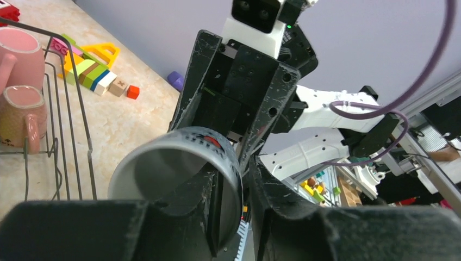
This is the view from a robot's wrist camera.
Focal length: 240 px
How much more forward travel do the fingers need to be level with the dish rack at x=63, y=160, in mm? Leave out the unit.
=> 154
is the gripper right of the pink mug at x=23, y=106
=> Yes.
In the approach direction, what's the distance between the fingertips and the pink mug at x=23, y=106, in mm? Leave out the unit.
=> 159
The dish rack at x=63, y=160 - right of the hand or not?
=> No.
